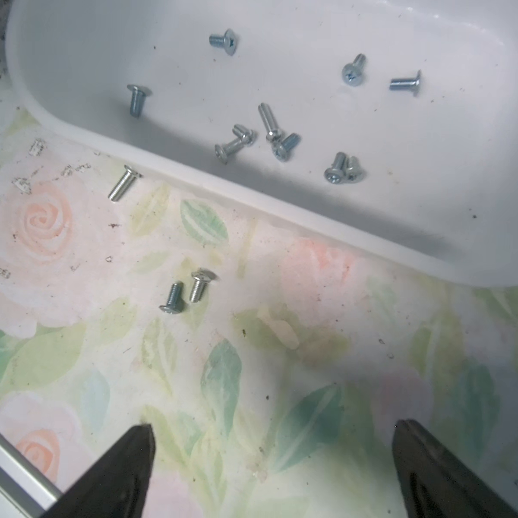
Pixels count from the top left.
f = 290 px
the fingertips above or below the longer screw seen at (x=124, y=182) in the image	below
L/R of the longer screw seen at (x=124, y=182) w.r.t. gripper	left
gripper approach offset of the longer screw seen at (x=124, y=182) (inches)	4.9
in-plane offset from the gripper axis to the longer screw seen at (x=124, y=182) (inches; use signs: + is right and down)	-3.5, -2.0
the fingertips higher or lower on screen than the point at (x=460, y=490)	higher
